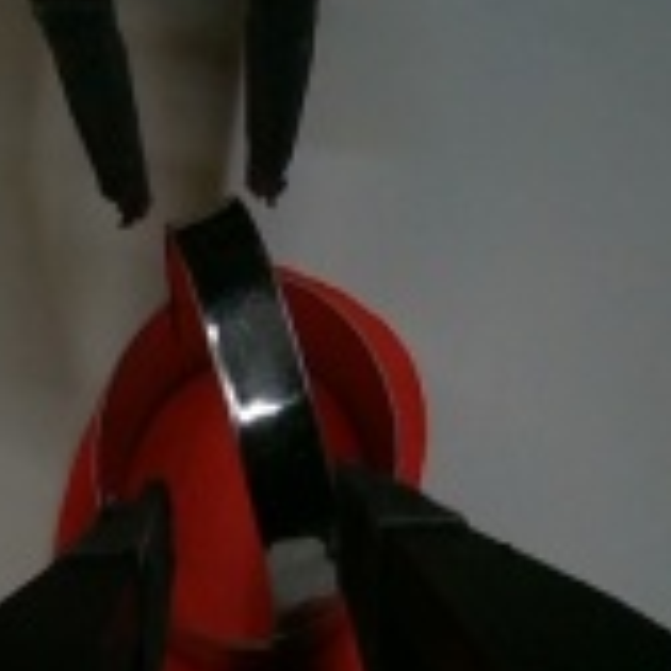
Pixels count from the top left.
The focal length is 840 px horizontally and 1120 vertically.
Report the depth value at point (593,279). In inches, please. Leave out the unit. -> 8.1
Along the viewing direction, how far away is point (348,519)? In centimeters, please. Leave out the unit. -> 13.3
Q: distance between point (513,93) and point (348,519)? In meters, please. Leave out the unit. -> 0.121
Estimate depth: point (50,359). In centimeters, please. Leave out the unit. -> 18.9
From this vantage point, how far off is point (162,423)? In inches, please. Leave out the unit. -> 7.0
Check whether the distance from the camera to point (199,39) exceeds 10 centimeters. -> Yes.
